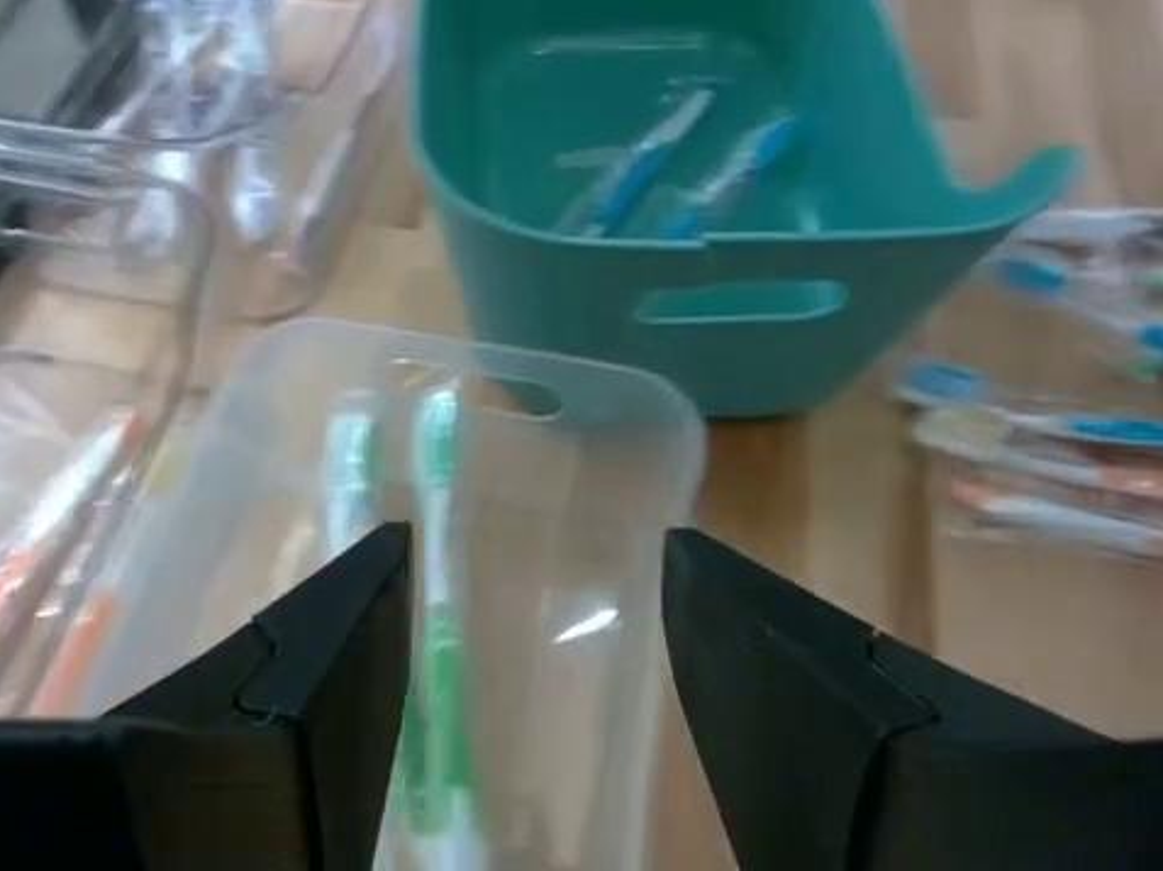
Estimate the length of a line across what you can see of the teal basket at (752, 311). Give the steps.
True size ≈ 16.3 cm
Edges: (435, 204), (1047, 204)
Apparent size = 1047 - 435 = 612 px
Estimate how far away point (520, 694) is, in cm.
26.8
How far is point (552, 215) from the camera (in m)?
0.366
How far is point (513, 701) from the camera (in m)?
0.266
